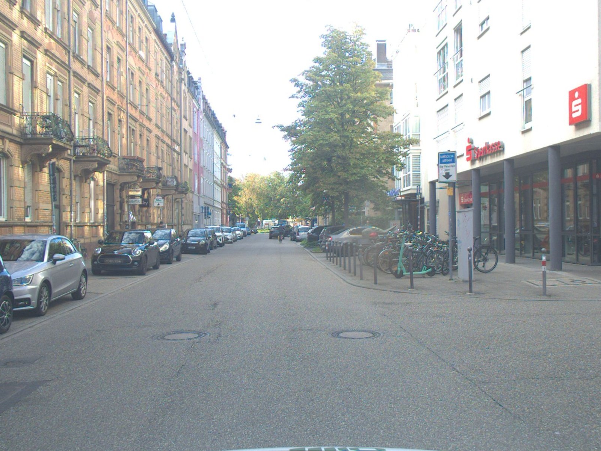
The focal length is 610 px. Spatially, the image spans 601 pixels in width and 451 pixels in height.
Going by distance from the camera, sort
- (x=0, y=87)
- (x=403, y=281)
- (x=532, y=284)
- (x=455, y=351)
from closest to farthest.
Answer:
(x=455, y=351) → (x=532, y=284) → (x=403, y=281) → (x=0, y=87)

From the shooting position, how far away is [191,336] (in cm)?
841

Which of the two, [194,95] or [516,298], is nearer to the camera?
[516,298]

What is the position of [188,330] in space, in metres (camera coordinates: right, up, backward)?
(-1.64, -1.45, -8.85)

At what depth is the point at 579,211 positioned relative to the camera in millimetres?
18328

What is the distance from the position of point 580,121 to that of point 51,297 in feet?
40.4

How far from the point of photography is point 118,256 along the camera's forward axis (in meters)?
19.6

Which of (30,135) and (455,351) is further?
(30,135)

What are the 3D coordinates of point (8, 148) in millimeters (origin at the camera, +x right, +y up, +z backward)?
(-9794, 2476, -20435)

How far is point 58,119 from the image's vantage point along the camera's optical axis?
874 inches

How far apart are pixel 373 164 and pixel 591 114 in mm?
20571

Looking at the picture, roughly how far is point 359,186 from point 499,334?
27754 millimetres

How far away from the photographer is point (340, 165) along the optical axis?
35075 millimetres

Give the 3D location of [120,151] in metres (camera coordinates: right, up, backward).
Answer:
(-10.72, 4.21, -36.09)

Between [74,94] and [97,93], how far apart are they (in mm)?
3387

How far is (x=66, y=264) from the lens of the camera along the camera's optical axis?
1232 centimetres

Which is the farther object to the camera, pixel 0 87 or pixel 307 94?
pixel 307 94

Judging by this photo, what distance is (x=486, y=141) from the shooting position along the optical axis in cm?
2089

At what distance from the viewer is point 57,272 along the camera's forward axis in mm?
11655

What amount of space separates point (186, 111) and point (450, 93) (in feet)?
136

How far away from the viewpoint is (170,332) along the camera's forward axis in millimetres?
8795

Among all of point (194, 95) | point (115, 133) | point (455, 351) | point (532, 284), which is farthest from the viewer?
point (194, 95)

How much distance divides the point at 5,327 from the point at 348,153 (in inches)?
1065
